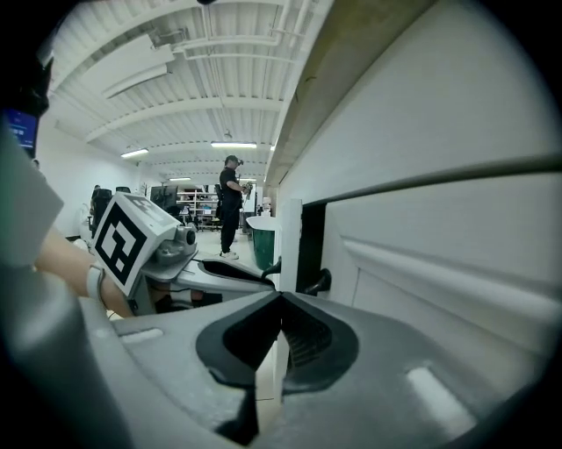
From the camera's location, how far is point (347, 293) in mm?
89

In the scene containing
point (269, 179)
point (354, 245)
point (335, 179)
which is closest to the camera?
point (354, 245)

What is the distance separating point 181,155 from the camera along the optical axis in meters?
3.238

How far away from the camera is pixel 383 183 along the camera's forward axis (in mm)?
63

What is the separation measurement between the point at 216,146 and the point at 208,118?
677 millimetres

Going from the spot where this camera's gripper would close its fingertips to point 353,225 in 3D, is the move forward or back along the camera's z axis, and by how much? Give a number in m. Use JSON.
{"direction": "back", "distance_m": 0.018}

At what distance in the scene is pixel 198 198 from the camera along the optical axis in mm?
4114

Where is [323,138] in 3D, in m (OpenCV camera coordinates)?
(0.047, -0.098, 0.130)

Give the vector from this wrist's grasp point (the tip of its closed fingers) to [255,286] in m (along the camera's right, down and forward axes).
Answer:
(-0.021, 0.010, 0.022)

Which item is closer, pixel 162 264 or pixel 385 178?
pixel 385 178

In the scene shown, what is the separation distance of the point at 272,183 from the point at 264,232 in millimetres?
1205

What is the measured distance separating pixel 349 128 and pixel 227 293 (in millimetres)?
177

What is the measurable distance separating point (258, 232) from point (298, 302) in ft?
5.129

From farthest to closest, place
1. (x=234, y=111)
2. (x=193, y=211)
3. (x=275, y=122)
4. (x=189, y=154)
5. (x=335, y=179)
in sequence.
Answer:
(x=193, y=211), (x=189, y=154), (x=275, y=122), (x=234, y=111), (x=335, y=179)

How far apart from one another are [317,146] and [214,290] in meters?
0.192

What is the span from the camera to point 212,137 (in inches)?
116.43

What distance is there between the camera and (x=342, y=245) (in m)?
0.099

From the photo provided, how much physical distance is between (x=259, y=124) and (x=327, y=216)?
3510 mm

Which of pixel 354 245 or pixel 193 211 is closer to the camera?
pixel 354 245

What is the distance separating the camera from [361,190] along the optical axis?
0.266 feet

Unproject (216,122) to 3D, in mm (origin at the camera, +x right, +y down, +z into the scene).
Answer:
(-1503, -2372, 2422)

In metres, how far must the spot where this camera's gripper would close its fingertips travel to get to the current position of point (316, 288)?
0.040

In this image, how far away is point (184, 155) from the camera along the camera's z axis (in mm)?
3271

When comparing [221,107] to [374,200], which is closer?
[374,200]

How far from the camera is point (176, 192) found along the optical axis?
3.224m

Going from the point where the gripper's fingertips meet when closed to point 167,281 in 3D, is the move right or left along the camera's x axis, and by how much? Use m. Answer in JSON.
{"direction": "left", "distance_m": 0.087}

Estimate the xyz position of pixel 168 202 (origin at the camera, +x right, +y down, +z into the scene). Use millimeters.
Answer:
(-3299, -674, 3140)
